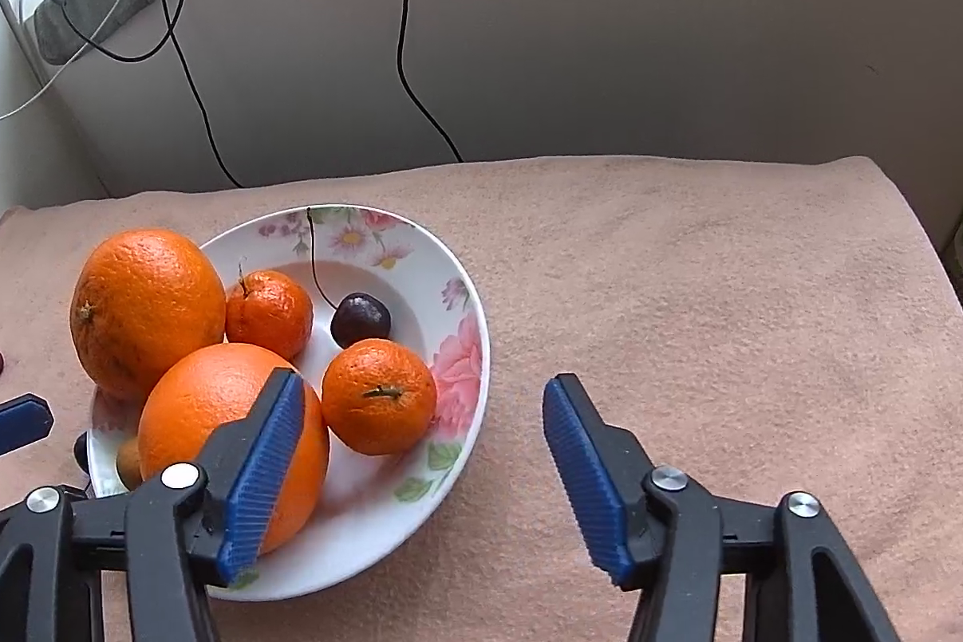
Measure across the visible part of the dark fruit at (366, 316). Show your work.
True span ≈ 2.5 cm
Edge pixels: (330, 325), (389, 311)
Span in the image = sqrt((389 - 330)^2 + (325 - 311)^2) = 61 px
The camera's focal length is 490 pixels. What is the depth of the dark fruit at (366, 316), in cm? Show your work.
Depth = focal length * true span / span in the image = 490 * 2.5 / 61 = 20.1 cm
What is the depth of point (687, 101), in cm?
35.4
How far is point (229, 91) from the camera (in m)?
0.43
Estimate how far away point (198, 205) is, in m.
0.33
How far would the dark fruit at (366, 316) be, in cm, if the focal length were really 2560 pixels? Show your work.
Depth = focal length * true span / span in the image = 2560 * 2.5 / 61 = 104.9 cm
